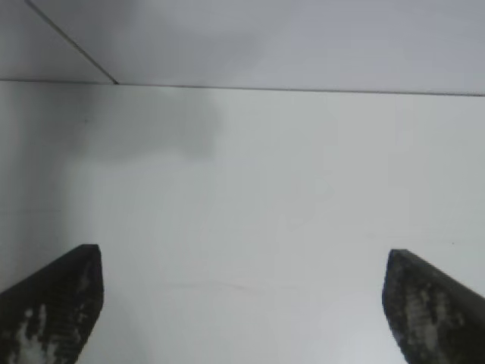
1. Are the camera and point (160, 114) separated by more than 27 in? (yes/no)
No.
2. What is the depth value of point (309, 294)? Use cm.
Point (309, 294) sits about 35.5 cm away.
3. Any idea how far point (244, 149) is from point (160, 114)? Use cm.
It's about 8.7 cm.
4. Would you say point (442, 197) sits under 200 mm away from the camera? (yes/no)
No.
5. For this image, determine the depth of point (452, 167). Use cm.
It's 36.5 cm away.
